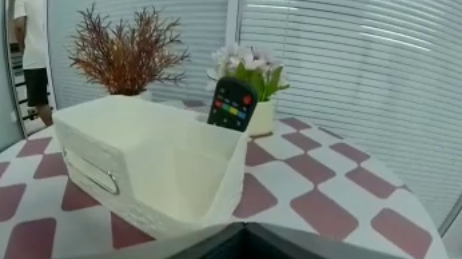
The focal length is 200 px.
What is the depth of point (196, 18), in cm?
66.1
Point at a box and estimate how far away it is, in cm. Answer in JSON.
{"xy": [155, 162], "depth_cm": 18.8}
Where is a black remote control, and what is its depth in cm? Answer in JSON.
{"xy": [231, 102], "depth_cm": 20.7}
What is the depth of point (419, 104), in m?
0.575
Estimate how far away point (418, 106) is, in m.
0.577
